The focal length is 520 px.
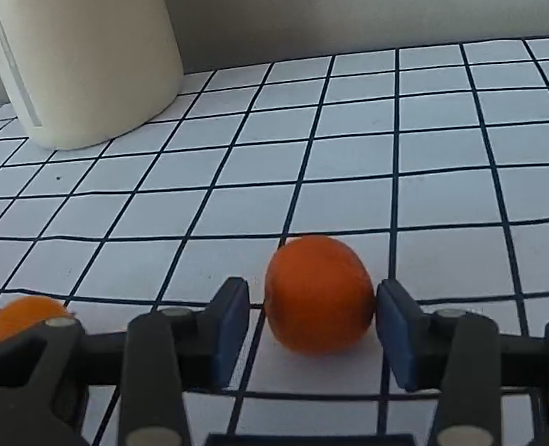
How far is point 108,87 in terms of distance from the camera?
1.072 ft

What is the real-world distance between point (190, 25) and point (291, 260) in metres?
0.330

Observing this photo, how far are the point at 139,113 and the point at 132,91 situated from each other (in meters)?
0.016

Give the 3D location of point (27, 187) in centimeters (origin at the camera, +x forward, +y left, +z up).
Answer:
(32.6, 16.5, 2.0)

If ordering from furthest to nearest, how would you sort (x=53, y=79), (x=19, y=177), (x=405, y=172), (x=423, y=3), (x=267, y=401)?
(x=423, y=3) → (x=19, y=177) → (x=53, y=79) → (x=405, y=172) → (x=267, y=401)

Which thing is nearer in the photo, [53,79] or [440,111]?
[440,111]

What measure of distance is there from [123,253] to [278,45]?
0.797ft

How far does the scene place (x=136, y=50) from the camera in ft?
1.080

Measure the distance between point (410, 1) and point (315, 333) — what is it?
1.025 ft

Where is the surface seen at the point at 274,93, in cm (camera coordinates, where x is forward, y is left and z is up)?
(34.7, 0.0, 8.6)

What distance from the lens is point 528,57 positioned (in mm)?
315

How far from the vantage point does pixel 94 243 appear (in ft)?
0.851

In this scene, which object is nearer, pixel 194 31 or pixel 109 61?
pixel 109 61

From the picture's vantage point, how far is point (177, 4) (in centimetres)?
41.1

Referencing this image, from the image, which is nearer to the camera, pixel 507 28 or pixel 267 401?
pixel 267 401

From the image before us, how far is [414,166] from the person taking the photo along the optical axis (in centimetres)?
25.1

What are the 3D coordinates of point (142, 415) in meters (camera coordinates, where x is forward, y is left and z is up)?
(0.065, 0.018, -0.026)

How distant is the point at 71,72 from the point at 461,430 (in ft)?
1.042

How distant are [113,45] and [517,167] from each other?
0.251 metres

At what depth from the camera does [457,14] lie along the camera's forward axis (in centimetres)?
36.6

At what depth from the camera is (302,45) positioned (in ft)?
1.349

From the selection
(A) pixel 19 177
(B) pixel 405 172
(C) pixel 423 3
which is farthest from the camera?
(C) pixel 423 3

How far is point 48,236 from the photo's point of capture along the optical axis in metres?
0.274
